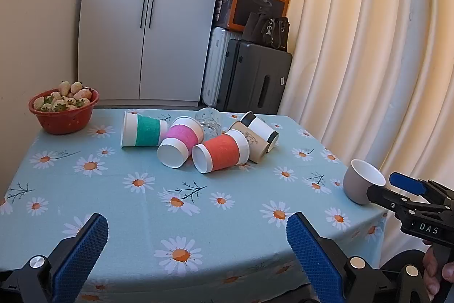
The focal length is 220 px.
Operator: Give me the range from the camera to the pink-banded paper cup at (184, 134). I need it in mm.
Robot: About 420 millimeters.
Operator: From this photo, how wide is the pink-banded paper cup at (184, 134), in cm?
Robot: About 5.9 centimeters.
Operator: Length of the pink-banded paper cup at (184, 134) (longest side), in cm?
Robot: About 10.7 centimeters.
